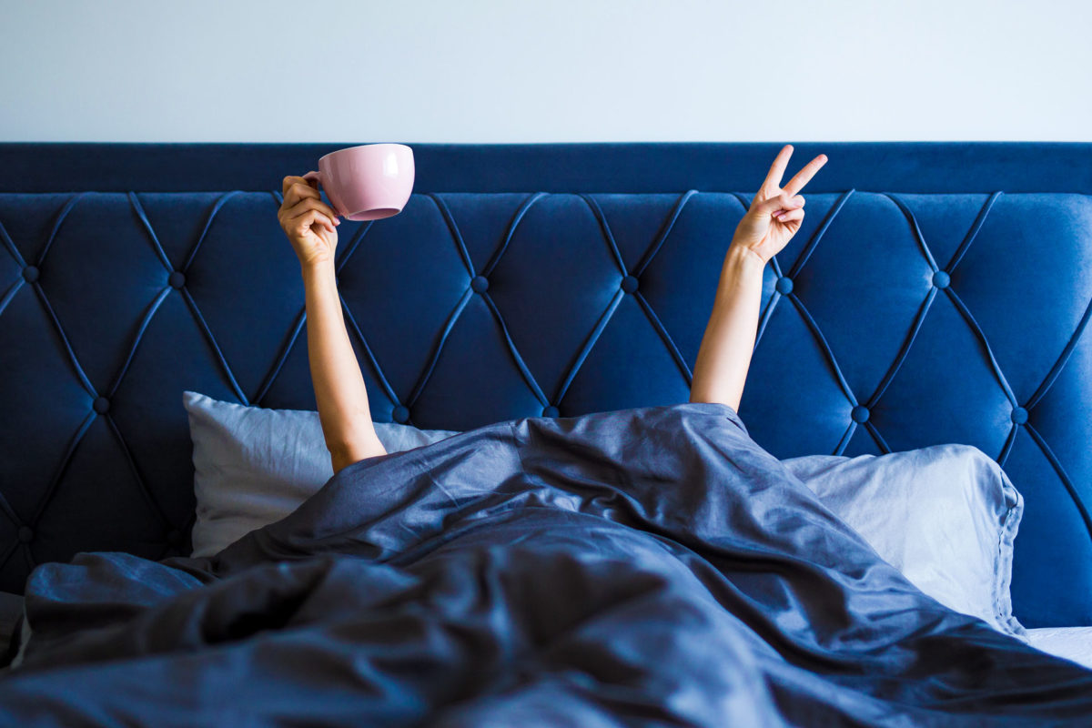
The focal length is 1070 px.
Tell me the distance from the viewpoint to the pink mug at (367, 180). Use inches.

53.4 in

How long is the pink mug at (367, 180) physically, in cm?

14.0 cm

